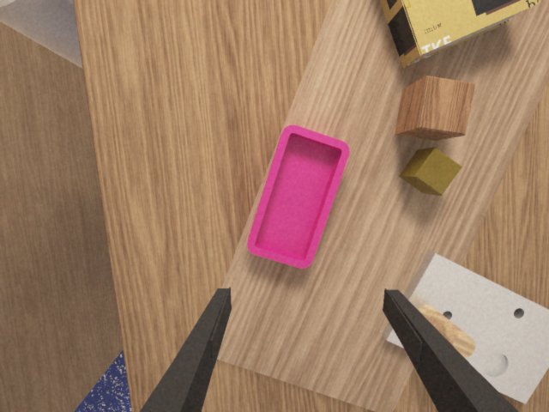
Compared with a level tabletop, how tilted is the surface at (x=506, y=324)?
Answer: Around 0 deg.
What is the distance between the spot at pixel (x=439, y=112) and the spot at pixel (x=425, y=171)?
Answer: Around 56mm.
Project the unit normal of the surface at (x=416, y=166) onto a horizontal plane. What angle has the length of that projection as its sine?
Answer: Around 89 deg.
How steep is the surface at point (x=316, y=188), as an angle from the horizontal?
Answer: Around 0 deg.
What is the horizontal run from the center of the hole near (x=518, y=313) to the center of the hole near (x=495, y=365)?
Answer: Around 67mm.
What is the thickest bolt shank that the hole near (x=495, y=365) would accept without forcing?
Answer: Around 31mm.
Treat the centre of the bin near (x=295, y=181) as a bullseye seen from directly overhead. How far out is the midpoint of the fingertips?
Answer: Around 31mm.
